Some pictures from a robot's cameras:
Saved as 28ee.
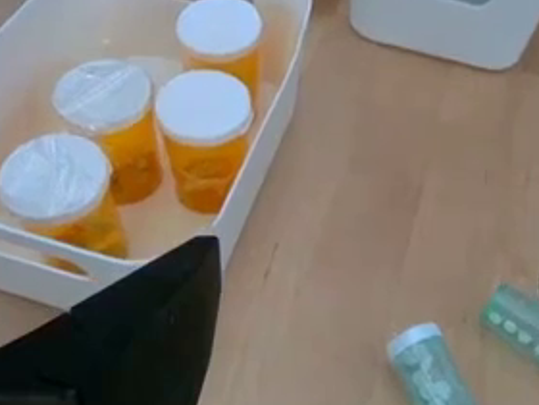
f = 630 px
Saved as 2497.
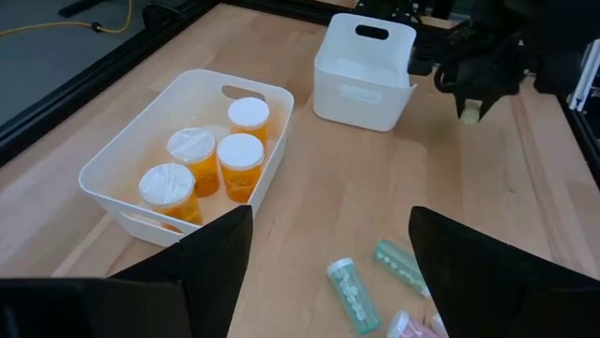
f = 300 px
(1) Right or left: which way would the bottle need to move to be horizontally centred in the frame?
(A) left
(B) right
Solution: (B)
